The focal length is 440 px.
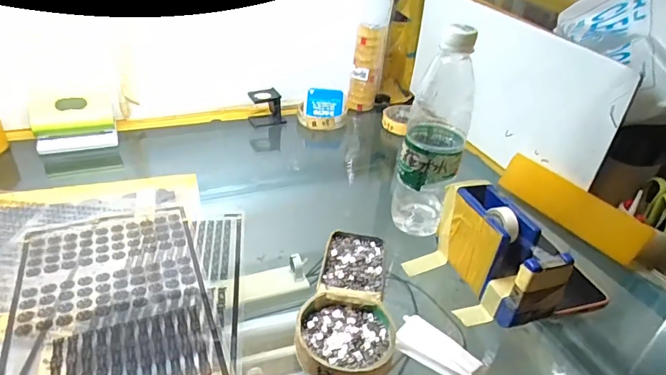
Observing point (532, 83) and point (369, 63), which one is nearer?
point (532, 83)

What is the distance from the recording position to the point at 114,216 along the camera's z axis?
489mm

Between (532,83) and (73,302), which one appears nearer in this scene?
(73,302)

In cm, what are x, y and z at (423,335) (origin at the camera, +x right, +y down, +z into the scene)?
(7.7, 12.7, 37.7)

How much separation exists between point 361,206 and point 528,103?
1.272ft

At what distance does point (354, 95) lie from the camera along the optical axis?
82.0cm

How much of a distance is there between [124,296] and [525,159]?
0.511 metres

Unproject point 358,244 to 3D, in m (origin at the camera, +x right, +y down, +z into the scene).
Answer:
(0.027, 0.061, 0.471)

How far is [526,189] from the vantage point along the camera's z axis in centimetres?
59.4

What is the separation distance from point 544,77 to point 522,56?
0.048 m

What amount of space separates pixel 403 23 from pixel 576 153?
16.97 inches

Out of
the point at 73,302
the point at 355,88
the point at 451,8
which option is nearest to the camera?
the point at 73,302

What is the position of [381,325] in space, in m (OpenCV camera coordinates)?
(0.042, 0.119, 0.382)

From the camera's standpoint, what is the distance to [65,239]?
0.454 meters

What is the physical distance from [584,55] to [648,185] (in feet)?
0.606

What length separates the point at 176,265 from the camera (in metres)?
0.435

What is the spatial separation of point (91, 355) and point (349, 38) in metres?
0.653

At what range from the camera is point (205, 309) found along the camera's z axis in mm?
390

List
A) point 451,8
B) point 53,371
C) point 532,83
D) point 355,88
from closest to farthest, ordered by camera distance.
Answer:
point 53,371, point 532,83, point 451,8, point 355,88

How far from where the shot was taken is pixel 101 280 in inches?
16.14

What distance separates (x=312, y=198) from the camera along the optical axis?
90.1cm

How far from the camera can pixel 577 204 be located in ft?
1.757

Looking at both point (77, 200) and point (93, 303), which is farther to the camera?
point (77, 200)
